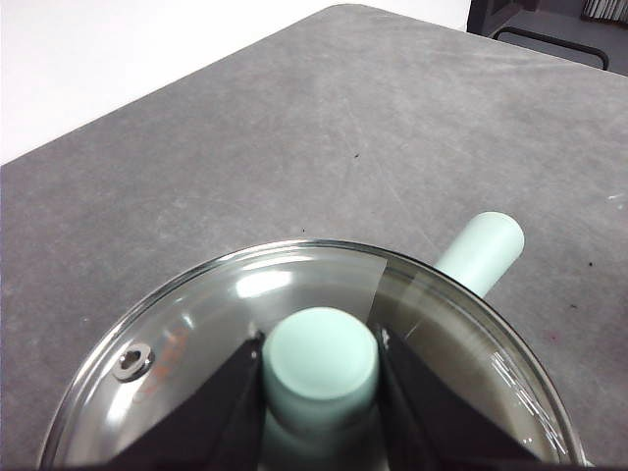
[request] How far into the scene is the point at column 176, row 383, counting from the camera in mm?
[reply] 151 mm.
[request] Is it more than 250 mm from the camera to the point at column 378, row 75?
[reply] Yes.
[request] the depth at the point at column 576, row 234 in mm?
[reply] 398 mm.
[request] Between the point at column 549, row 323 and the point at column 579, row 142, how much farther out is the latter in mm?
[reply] 154 mm.
